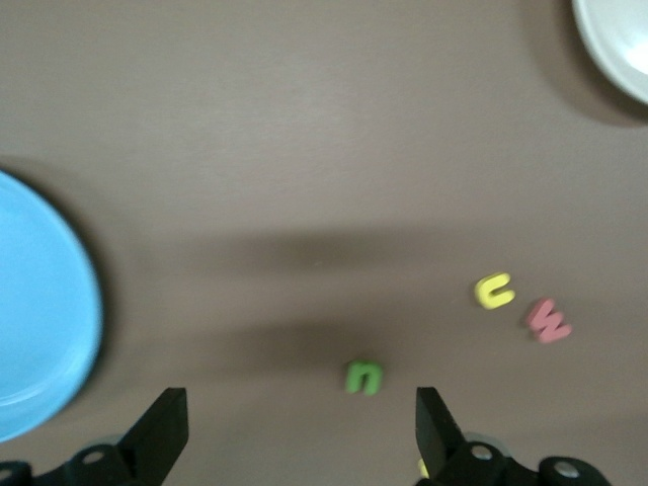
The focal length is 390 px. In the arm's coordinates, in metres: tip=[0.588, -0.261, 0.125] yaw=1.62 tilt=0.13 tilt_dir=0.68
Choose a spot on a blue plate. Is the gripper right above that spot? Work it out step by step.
Blue plate: pixel (51, 296)
Where the gripper would land: (299, 296)
Error right in the image ≈ -0.173 m
Error up in the image ≈ 0.012 m
Image right, in the arm's axes = (cos(yaw), sin(yaw)) = (cos(1.62), sin(1.62)) = (-0.049, 0.999)
Image up, in the arm's axes = (-sin(yaw), cos(yaw)) = (-0.999, -0.049)
Move = error right × image right + error up × image up = -0.173 × (-0.049, 0.999) + 0.012 × (-0.999, -0.049) = (-0.004, -0.173) m
Target = tip + move = (0.588, -0.261) + (-0.004, -0.173) = (0.584, -0.434) m
Length of the move = √((-0.004)² + (-0.173)²) = 0.173 m
Lined up (within 0.02 m)? 0.173 ≥ 0.02, so no
